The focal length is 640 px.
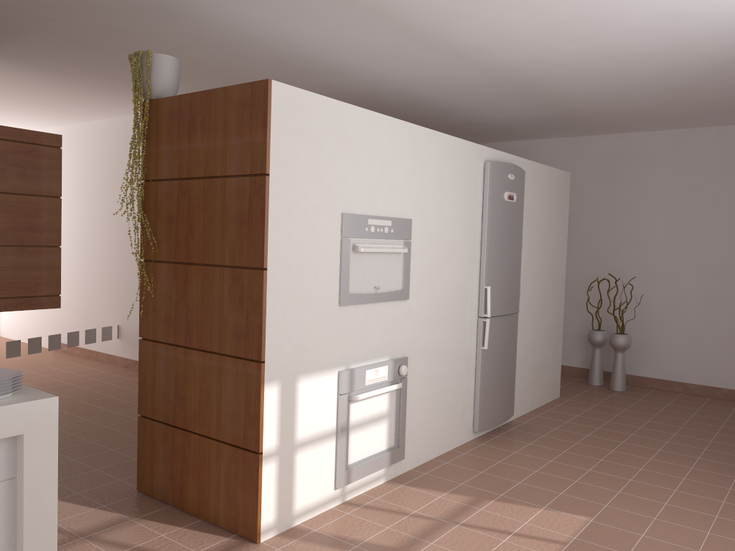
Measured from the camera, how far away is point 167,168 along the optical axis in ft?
10.1

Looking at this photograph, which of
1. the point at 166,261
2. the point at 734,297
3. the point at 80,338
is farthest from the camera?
the point at 80,338

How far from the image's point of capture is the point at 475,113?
5630 mm

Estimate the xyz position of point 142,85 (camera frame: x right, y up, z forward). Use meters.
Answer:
(-1.11, 0.94, 3.13)

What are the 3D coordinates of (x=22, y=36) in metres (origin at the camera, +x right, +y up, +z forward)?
(-2.07, 1.44, 3.82)

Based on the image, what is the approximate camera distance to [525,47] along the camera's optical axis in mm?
3727

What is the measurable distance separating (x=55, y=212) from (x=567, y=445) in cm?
384

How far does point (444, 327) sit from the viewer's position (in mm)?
3974

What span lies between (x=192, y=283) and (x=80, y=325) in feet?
14.8

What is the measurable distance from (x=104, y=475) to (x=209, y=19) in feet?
8.37

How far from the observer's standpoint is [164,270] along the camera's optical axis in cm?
313

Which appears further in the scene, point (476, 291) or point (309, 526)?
point (476, 291)

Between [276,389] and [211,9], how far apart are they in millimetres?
1972

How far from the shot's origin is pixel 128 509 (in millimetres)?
3075

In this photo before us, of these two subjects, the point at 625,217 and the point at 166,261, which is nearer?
the point at 166,261

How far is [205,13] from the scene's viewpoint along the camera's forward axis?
10.9 feet

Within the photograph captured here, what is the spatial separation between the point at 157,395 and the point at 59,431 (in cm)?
154

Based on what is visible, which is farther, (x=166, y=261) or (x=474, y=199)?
(x=474, y=199)

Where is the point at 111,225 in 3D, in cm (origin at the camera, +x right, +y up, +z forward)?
(-260, 51, 646)

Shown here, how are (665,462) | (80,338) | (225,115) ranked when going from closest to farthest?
(225,115), (665,462), (80,338)

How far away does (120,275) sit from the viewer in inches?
251

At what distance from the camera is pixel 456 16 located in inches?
128

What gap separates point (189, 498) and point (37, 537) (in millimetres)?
1060
